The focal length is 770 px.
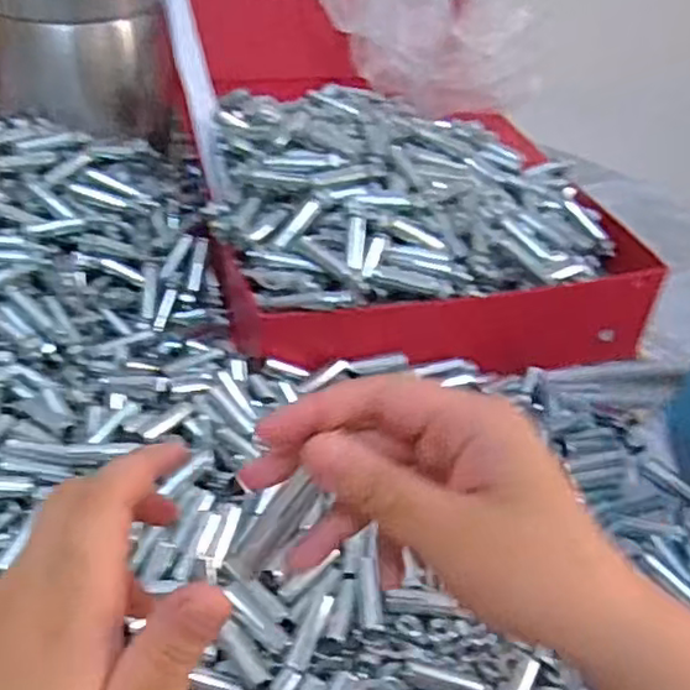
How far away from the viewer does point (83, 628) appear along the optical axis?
20.6cm

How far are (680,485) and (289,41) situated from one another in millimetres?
528

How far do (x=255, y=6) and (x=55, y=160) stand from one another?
25.4cm

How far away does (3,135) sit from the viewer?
60.2cm

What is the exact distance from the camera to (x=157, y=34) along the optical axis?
0.655 m

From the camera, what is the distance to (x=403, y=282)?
1.623 ft

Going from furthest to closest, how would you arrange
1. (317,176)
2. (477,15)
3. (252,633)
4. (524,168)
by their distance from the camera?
(524,168), (477,15), (317,176), (252,633)

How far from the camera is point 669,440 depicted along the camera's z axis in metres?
0.532

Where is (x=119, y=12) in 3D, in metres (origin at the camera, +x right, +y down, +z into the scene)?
(-0.180, -0.262, 0.636)

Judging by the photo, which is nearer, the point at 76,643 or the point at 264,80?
the point at 76,643

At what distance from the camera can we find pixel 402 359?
506mm

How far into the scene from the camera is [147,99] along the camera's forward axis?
2.194 feet

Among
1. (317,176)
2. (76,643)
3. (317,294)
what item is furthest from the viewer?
(317,176)

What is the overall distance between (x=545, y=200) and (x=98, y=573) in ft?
1.684

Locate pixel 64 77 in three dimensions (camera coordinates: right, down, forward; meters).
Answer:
(-0.224, -0.213, 0.635)

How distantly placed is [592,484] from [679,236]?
0.383 metres

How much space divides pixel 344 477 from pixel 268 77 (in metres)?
0.587

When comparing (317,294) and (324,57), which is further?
(324,57)

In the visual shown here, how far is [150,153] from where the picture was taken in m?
0.664

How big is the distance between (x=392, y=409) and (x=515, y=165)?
46.3 cm

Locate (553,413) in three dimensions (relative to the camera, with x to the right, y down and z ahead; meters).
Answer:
(0.139, 0.047, 0.517)

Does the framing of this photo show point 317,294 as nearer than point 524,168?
Yes

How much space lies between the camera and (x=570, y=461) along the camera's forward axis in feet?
1.603
